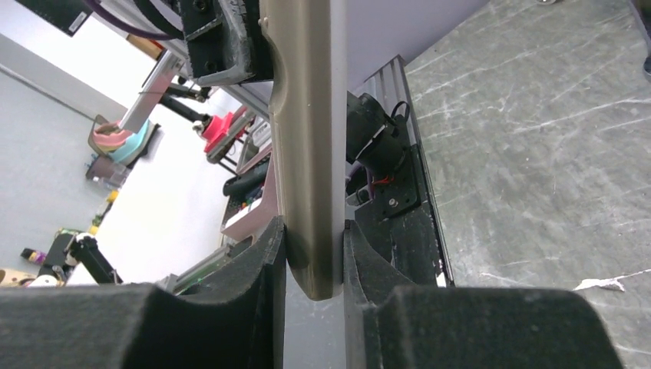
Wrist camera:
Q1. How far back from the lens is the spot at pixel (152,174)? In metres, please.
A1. Around 2.723 m.

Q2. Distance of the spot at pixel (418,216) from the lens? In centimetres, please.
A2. It's about 44.4 cm away.

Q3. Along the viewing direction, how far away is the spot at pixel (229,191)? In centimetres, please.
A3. I'd say 86.6 cm.

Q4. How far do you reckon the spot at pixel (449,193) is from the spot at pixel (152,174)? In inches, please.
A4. That's roughly 110.7 in.

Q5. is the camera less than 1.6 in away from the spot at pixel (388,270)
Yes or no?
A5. No

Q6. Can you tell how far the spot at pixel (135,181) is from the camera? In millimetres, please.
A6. Looks like 2615 mm.

